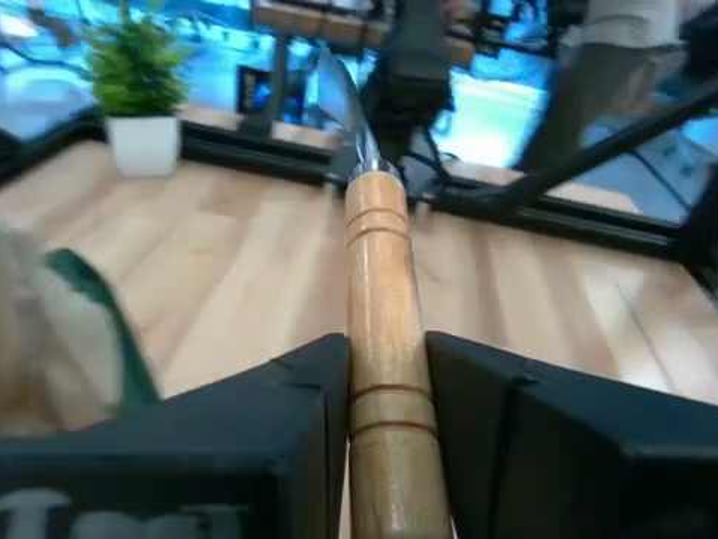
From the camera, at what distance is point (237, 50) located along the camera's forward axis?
379.9 centimetres

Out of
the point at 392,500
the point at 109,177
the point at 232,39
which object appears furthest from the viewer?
the point at 232,39

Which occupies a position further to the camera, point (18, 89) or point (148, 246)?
point (18, 89)

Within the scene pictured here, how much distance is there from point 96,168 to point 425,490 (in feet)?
1.81

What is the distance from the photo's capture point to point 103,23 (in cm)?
45.0

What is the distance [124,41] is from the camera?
44.4 cm

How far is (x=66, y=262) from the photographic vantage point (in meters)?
0.17

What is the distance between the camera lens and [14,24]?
3.01 m

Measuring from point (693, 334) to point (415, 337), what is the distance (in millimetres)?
468

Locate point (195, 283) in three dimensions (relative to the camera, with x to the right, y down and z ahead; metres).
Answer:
(-0.135, 0.012, 0.391)

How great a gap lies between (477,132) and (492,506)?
320.2cm

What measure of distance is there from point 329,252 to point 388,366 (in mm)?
374

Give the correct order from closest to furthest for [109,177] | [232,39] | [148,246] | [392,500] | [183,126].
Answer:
[392,500], [148,246], [109,177], [183,126], [232,39]

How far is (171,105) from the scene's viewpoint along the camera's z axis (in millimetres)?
489

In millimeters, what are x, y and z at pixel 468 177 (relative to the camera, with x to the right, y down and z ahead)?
(143, -120, 643)

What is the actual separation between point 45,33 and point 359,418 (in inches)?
153.91

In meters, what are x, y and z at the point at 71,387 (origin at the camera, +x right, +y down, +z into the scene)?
(-0.094, 0.038, 0.153)

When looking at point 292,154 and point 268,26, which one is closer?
point 292,154

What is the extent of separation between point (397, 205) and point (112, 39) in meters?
0.44

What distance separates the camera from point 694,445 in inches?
1.67

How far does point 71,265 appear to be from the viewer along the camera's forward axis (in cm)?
17.3

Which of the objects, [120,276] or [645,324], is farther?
[645,324]

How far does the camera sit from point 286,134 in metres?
0.67
